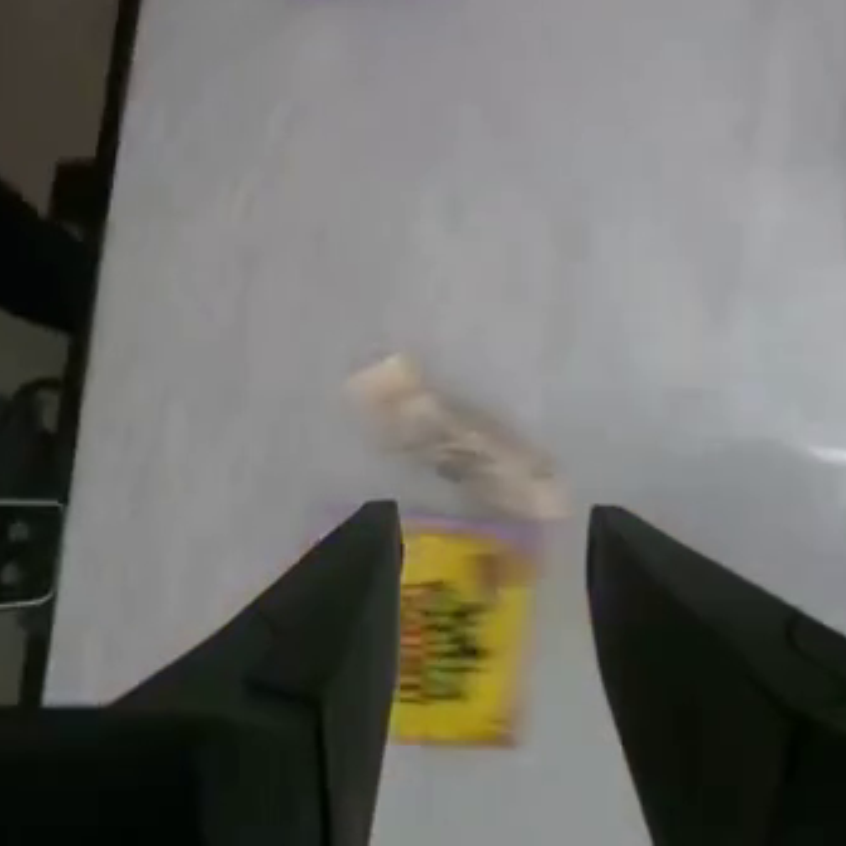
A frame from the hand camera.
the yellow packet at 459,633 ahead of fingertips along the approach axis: 12.8 centimetres
